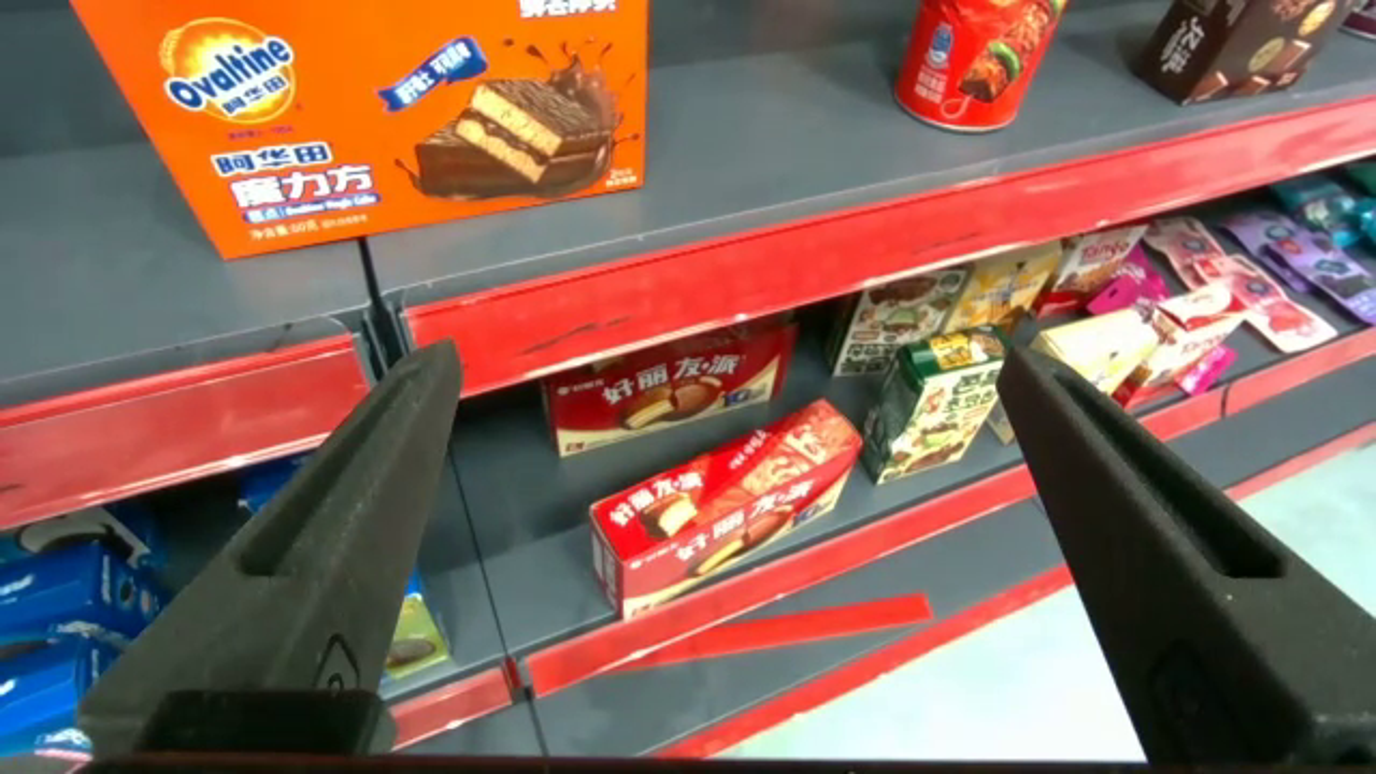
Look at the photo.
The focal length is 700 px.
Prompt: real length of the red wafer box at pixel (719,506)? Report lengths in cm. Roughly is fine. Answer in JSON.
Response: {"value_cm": 26}

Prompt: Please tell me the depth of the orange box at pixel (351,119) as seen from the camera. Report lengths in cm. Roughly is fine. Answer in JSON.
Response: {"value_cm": 27}

